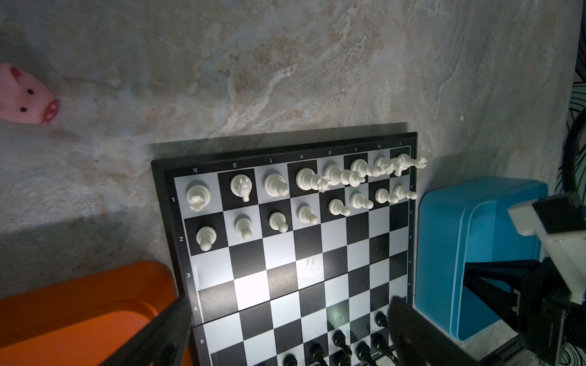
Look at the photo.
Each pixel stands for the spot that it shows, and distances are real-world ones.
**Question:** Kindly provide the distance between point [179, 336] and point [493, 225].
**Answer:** 49.1 cm

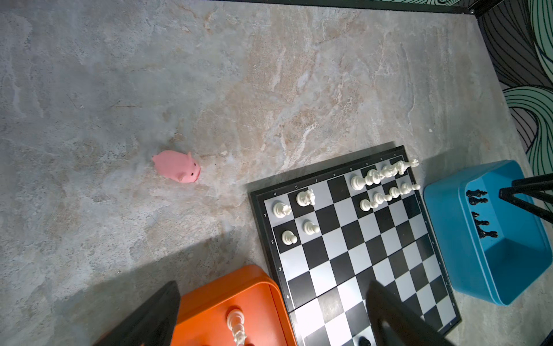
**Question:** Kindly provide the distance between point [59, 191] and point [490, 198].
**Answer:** 70.4 cm

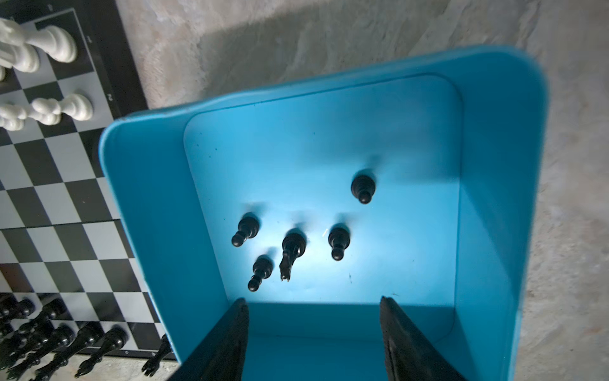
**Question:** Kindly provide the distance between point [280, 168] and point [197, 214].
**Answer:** 7.4 cm

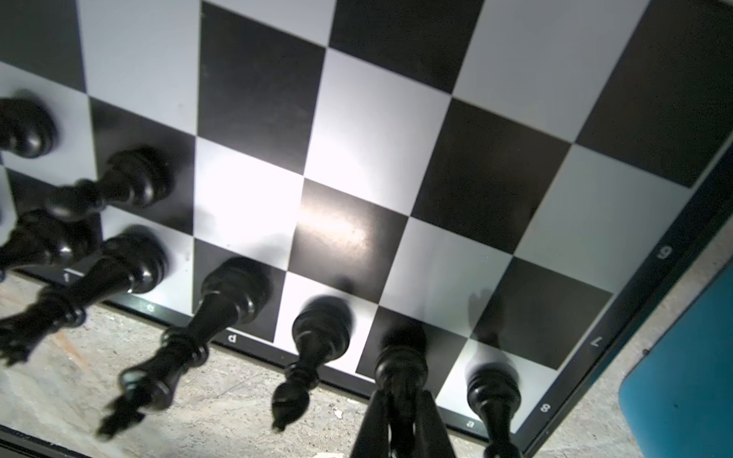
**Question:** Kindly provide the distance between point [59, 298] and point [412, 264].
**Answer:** 9.5 cm

